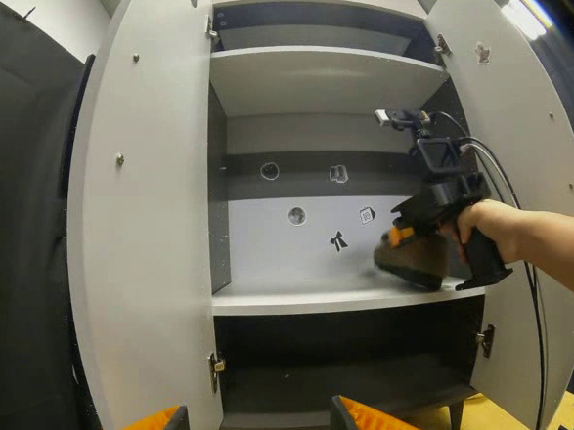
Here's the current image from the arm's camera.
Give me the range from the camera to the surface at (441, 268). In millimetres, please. In camera coordinates, the surface at (441, 268) has a depth of 434 millimetres.
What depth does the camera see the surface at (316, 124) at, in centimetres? Relative to the camera, the surface at (316, 124) sits at a depth of 70.6 centimetres.
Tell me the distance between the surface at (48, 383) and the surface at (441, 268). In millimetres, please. As the crow flies, the surface at (48, 383) to the surface at (441, 268) is 1420 millimetres.
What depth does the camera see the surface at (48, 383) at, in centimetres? The estimated depth of the surface at (48, 383) from the camera is 79.8 centimetres.
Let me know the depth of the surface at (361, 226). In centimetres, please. From the lens, the surface at (361, 226) is about 69.9 centimetres away.
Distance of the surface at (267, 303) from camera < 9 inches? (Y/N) N
